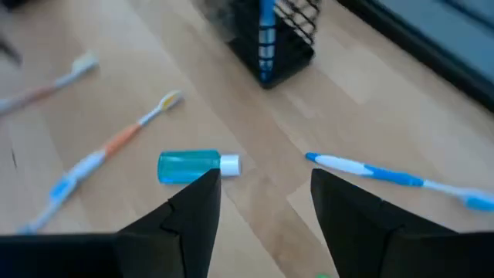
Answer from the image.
the blue toothbrush at pixel column 477, row 200 alignment move from the gripper axis: 209mm to the right, then 83mm down
sensor-to-blue toothbrush at pixel column 477, row 200 distance: 235mm
